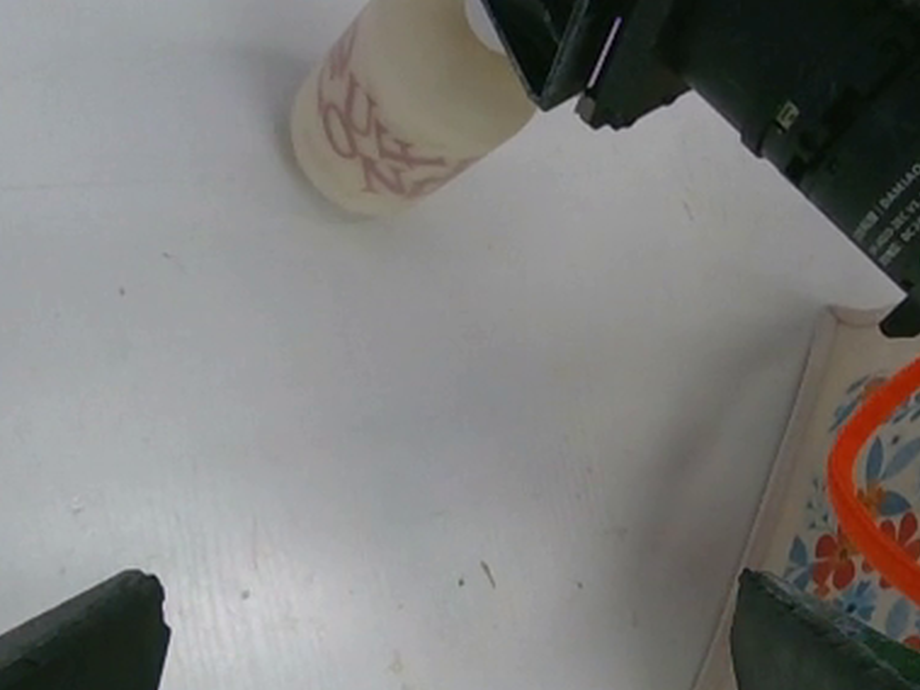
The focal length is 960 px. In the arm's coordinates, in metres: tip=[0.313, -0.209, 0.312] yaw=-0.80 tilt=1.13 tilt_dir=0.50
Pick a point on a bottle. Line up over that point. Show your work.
Bottle: pixel (382, 95)
Where the gripper would land: (118, 626)
Error right in the picture: about 0.067 m
Error up in the picture: about 0.205 m
Picture right, in the arm's axes = (cos(yaw), sin(yaw)) = (cos(-0.80), sin(-0.80)) = (0.697, -0.717)
Picture up, in the arm's axes = (-sin(yaw), cos(yaw)) = (0.717, 0.697)
Move = error right * picture right + error up * picture up = 0.067 * (0.697, -0.717) + 0.205 * (0.717, 0.697) = (0.194, 0.095) m
Goal = tip + move = (0.313, -0.209) + (0.194, 0.095) = (0.507, -0.114) m
Length of the move = sqrt(0.194^2 + 0.095^2) = 0.216 m
Lined up already (within 0.02 m)? 0.216 >= 0.02, so no
